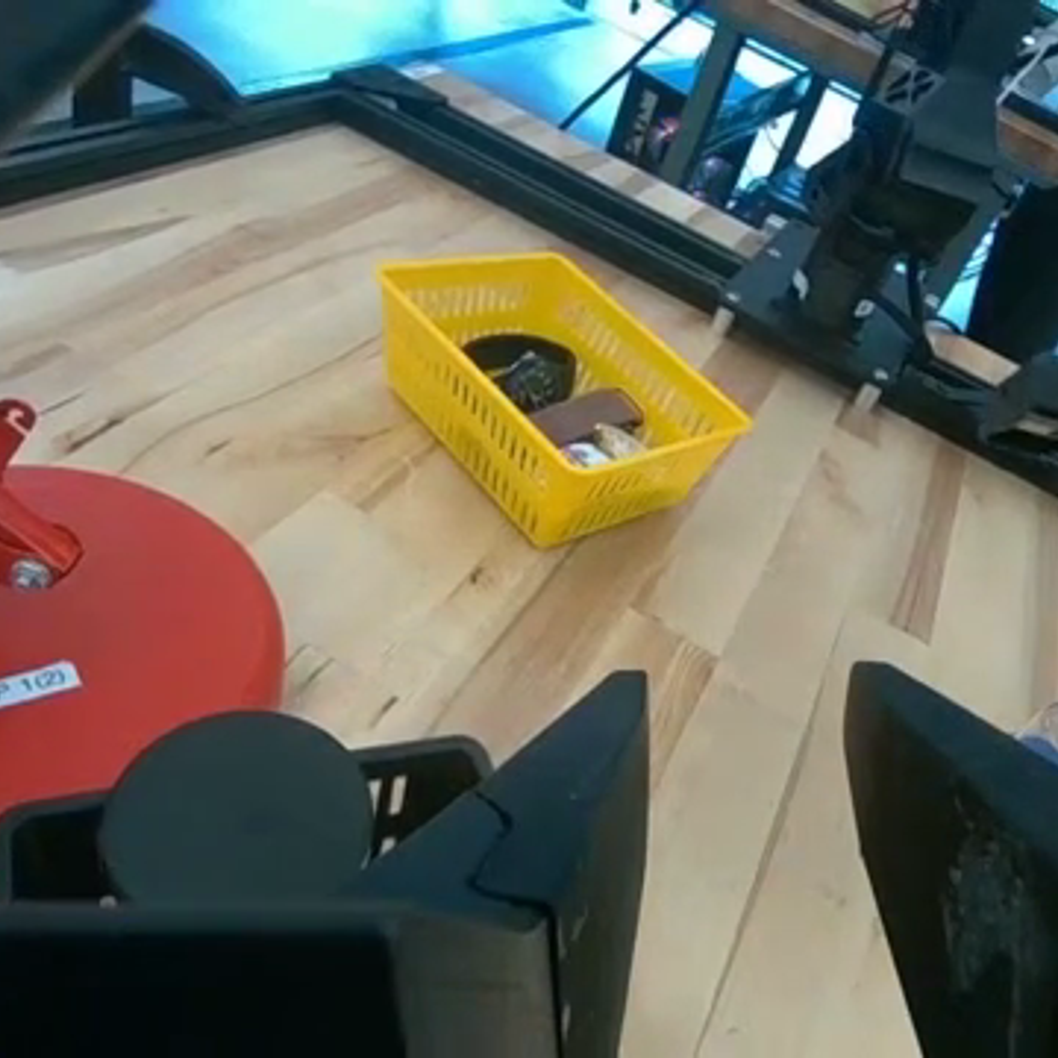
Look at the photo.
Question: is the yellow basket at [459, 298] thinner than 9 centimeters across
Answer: nope

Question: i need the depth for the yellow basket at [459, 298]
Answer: 18.2 inches

